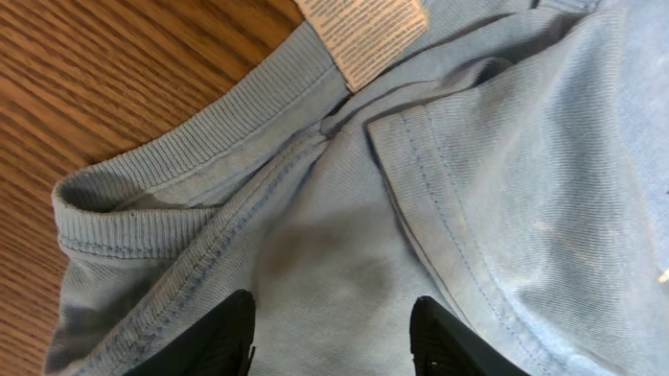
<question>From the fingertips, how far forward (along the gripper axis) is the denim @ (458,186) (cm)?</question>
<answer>roughly 2.5cm</answer>
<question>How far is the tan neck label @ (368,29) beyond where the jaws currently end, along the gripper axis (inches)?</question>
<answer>roughly 1.4in</answer>
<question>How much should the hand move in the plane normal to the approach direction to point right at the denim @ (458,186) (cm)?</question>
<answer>right 3.9cm, up 2.6cm</answer>
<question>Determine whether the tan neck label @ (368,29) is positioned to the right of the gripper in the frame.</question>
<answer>yes</answer>
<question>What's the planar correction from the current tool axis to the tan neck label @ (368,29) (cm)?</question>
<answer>right 1.0cm, up 7.1cm</answer>
